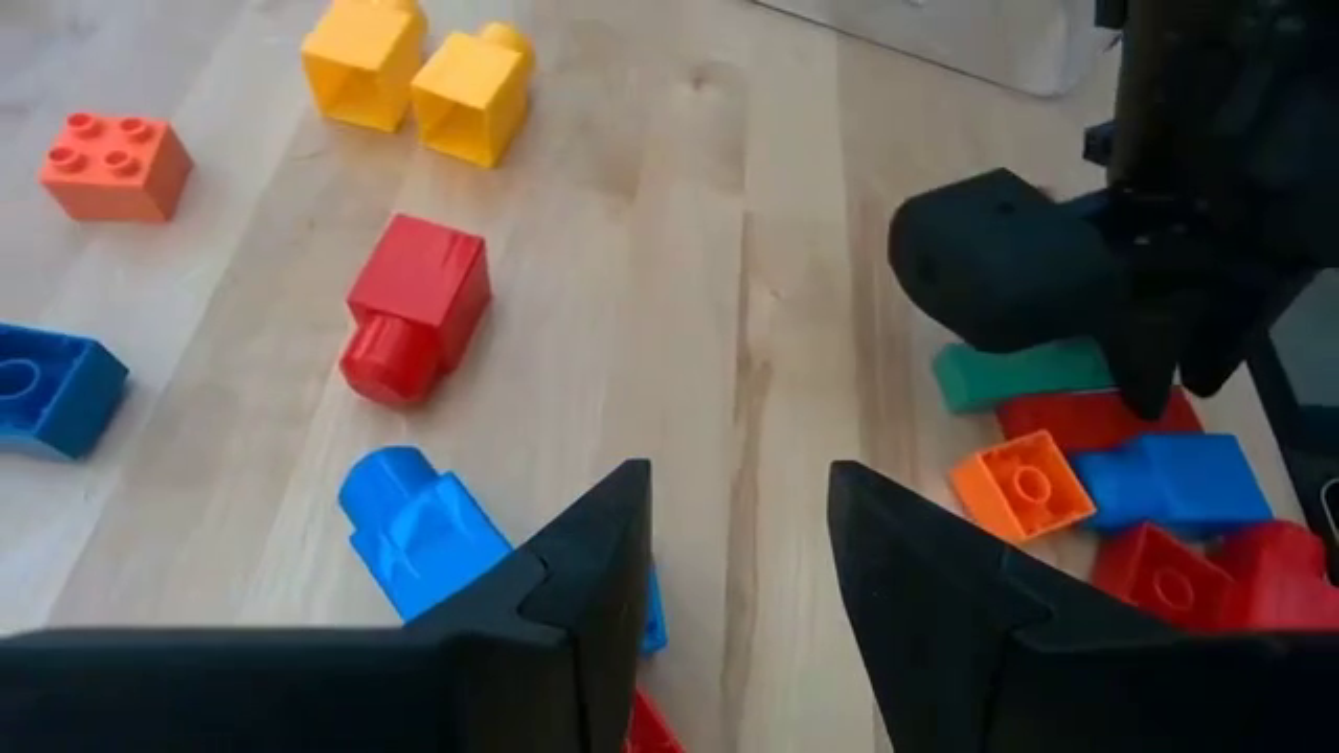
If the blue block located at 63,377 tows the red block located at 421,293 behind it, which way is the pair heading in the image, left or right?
left
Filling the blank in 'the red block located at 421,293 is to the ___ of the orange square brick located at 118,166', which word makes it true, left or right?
right
